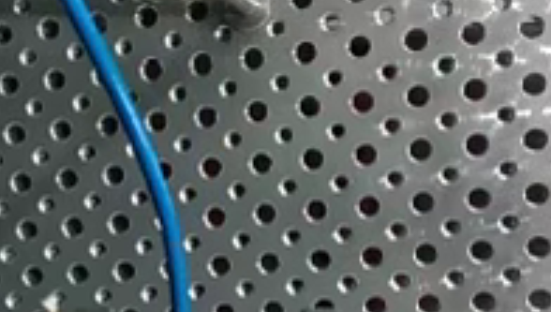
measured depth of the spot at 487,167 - 0.325 metres
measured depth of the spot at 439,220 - 0.328 metres
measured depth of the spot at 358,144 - 0.329 metres
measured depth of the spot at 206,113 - 0.338 metres
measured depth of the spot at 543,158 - 0.323 metres
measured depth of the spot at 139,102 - 0.335 metres
